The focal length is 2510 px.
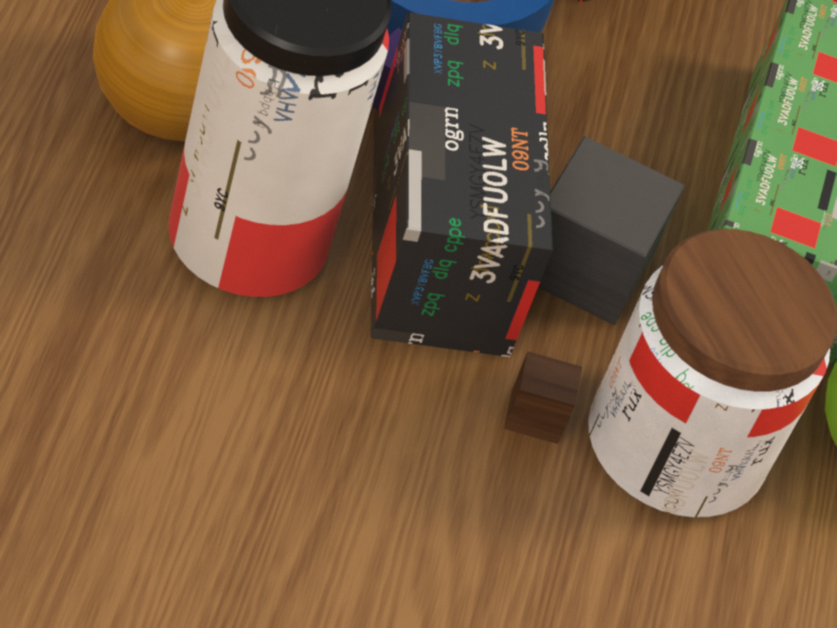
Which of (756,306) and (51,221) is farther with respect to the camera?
(51,221)

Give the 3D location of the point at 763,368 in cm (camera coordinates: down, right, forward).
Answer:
(2.1, 13.1, 95.4)

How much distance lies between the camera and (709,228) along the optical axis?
3.694 feet

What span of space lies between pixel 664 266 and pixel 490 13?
22.4 cm

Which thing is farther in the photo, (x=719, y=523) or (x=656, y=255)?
(x=656, y=255)

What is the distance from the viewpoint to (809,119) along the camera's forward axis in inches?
43.59

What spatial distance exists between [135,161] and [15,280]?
8.7cm

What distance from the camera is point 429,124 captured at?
1.035 meters

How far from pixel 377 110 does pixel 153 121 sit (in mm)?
119

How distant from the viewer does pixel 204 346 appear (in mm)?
1031

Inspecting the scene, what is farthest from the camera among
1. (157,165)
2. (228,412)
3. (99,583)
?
(157,165)

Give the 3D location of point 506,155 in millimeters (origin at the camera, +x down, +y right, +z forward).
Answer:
(-65, 36, 1033)

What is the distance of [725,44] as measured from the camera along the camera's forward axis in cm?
121.3

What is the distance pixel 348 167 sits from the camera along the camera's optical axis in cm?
100.8

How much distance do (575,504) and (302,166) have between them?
0.585 ft

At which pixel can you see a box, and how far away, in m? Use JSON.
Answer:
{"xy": [460, 187], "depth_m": 1.017}

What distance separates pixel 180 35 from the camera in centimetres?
104.6

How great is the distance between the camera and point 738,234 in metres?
0.994
